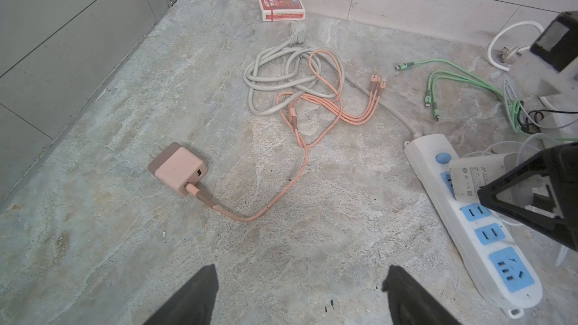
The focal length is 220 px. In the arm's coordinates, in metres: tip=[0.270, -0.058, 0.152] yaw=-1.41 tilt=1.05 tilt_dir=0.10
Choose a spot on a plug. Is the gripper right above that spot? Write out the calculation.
Plug: pixel (477, 177)
Where the gripper would land: (283, 292)
Error right in the image ~ 0.200 m
Error up in the image ~ 0.094 m
Image right, in the arm's axes = (cos(yaw), sin(yaw)) = (cos(-1.41), sin(-1.41)) = (0.160, -0.987)
Image up, in the arm's axes = (-sin(yaw), cos(yaw)) = (0.987, 0.160)
Move = error right * image right + error up * image up = 0.200 * (0.160, -0.987) + 0.094 * (0.987, 0.160) = (0.125, -0.182) m
Target = tip + move = (0.270, -0.058) + (0.125, -0.182) = (0.395, -0.240) m
Distance to move = sqrt(0.125**2 + (-0.182)**2) = 0.221 m
Lined up (within 0.02 m)? 0.221 >= 0.02, so no
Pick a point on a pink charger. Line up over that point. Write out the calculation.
Pink charger: pixel (177, 168)
Where the gripper would land: (283, 292)
Error right in the image ~ -0.123 m
Error up in the image ~ 0.111 m
Image right, in the arm's axes = (cos(yaw), sin(yaw)) = (cos(-1.41), sin(-1.41)) = (0.160, -0.987)
Image up, in the arm's axes = (-sin(yaw), cos(yaw)) = (0.987, 0.160)
Move = error right * image right + error up * image up = -0.123 * (0.160, -0.987) + 0.111 * (0.987, 0.160) = (0.090, 0.139) m
Target = tip + move = (0.270, -0.058) + (0.090, 0.139) = (0.360, 0.081) m
Distance to move = sqrt(0.090**2 + 0.139**2) = 0.166 m
Already lined up (within 0.02 m)? 0.166 >= 0.02, so no
